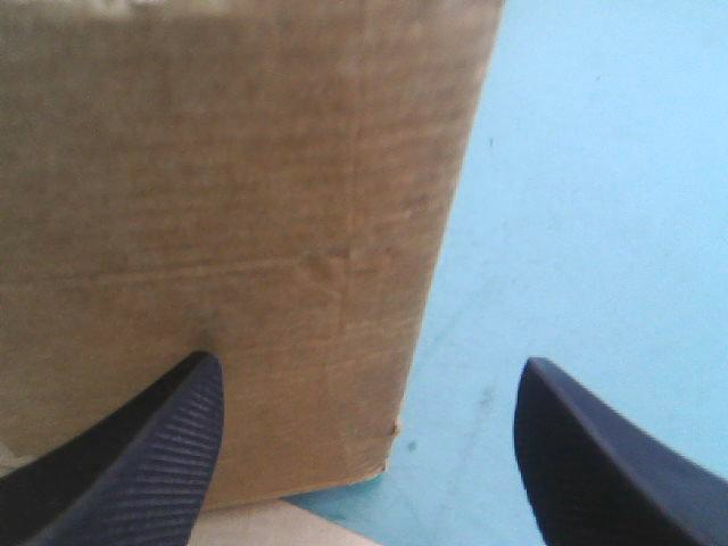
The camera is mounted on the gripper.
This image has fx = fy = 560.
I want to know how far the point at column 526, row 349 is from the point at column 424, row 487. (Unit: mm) around 76 millimeters
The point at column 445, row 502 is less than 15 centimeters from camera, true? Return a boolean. false
